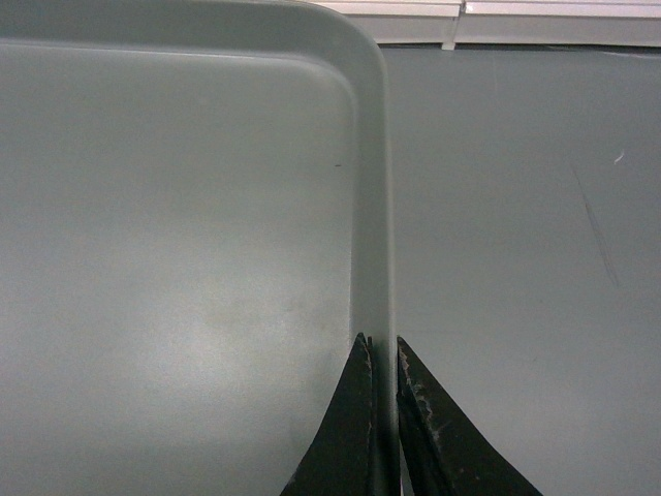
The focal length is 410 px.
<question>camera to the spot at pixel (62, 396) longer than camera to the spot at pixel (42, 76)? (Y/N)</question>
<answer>N.</answer>
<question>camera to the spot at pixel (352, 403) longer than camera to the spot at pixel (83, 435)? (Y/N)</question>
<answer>N.</answer>
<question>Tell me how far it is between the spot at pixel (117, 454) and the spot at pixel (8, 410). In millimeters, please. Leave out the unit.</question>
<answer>29</answer>
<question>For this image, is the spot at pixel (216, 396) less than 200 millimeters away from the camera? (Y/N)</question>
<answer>Y.</answer>
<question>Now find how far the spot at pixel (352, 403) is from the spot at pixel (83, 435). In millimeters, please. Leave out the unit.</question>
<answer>68</answer>
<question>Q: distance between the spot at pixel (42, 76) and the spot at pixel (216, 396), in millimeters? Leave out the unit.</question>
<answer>130</answer>
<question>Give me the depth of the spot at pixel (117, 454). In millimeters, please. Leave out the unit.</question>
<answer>95</answer>
